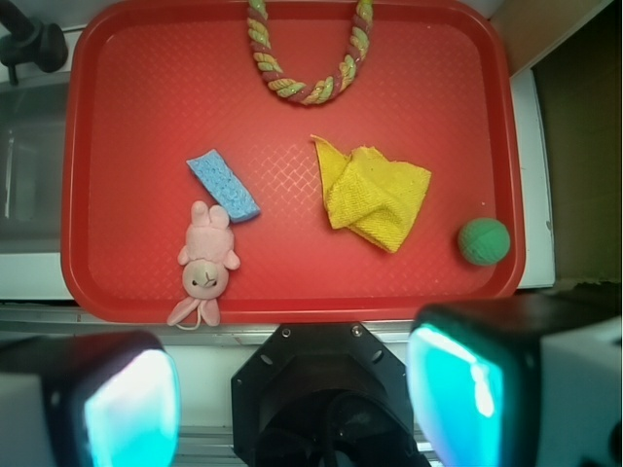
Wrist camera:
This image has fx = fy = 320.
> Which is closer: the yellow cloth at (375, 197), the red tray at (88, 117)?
That's the yellow cloth.
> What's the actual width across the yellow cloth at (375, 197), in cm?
roughly 8.9 cm
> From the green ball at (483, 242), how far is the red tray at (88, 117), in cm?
About 36.9 cm.
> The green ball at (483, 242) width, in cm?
Roughly 4.5 cm.
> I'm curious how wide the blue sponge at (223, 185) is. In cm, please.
2.5 cm or so.
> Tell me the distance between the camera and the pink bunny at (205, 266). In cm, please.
Looks like 24.7 cm.
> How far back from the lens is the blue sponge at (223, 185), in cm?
Roughly 26.2 cm from the viewpoint.
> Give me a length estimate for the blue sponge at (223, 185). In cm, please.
Probably 6.7 cm.
